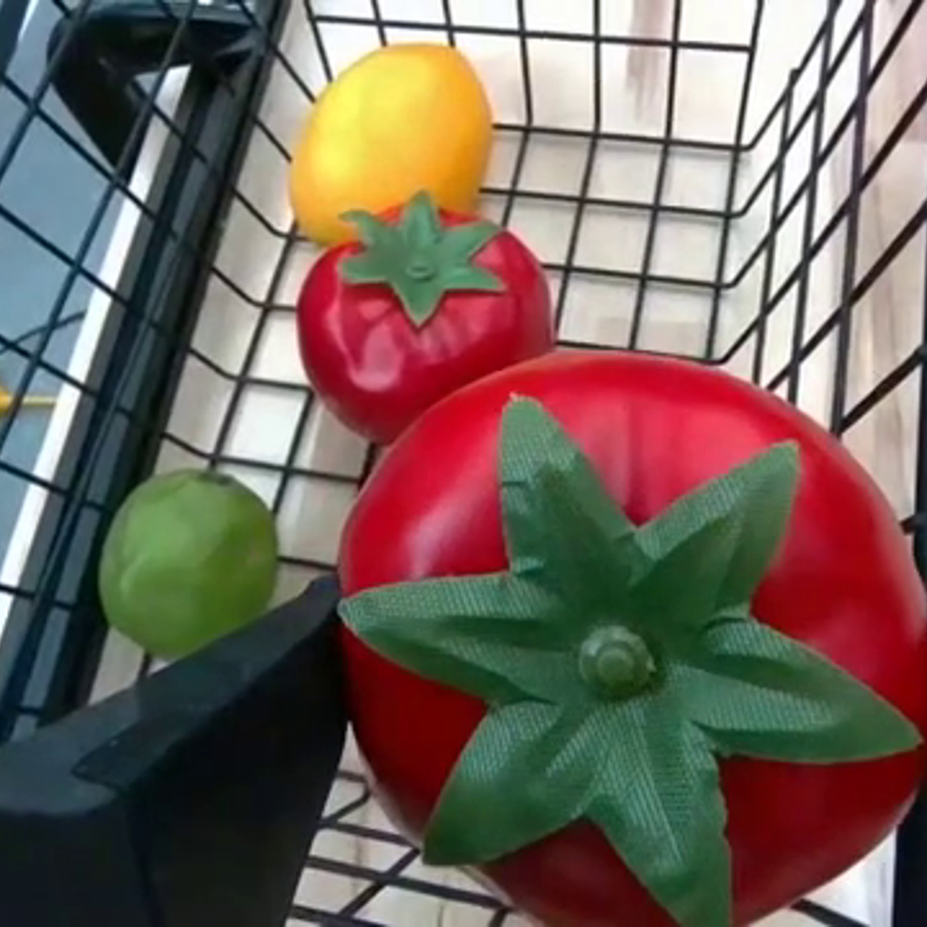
Query: With a left-right mirroring error, which side of the gripper would the green lime show up on in the camera image, left or right?
a: right b: left
Result: a
Query: If the image were cropped to keep only x < width / 2, would the green lime be cut out?
a: yes b: no
Result: b
Query: Tap the smaller tomato @ [418, 310] on its right side, camera view. Does the smaller tomato @ [418, 310] end up closer or farther, relative to the red tomato @ [634, 632]?
a: farther b: closer
Result: a
Query: On the horizontal interval spanning the centers of the red tomato @ [634, 632] and the smaller tomato @ [418, 310], which end, right or left, is the smaller tomato @ [418, 310] at?
a: right b: left
Result: b
Query: Relative to the red tomato @ [634, 632], does the green lime belong to the foreground or the background of the shot?
a: the background b: the foreground
Result: a
Query: Turn the image upside down: which of the smaller tomato @ [418, 310] or the green lime would now appear lower?
a: the smaller tomato b: the green lime
Result: a
